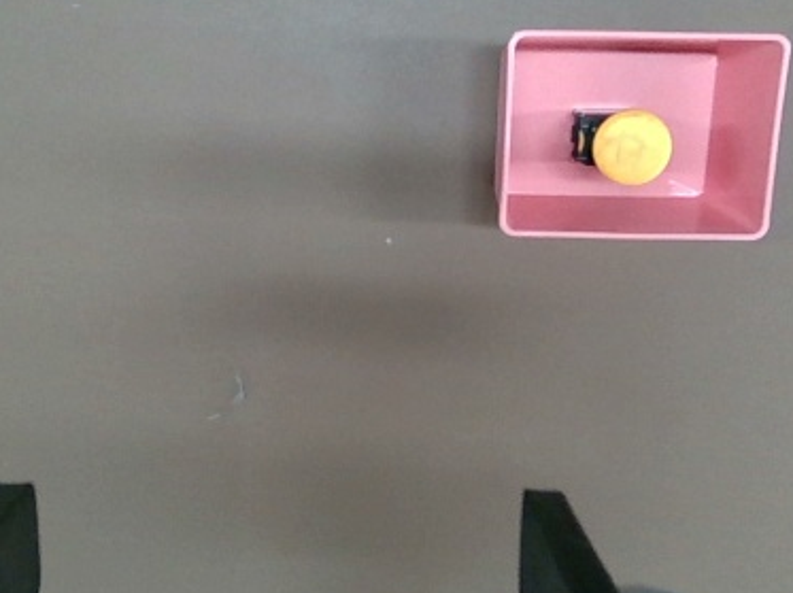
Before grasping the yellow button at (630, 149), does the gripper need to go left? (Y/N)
N
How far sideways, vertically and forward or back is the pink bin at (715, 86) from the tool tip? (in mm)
237 to the right; 96 up; 336 forward
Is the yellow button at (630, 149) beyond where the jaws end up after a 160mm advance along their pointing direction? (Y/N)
Y
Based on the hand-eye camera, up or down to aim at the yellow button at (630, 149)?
up
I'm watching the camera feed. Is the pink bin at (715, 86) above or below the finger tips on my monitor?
above
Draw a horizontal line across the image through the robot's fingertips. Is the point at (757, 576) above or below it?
below
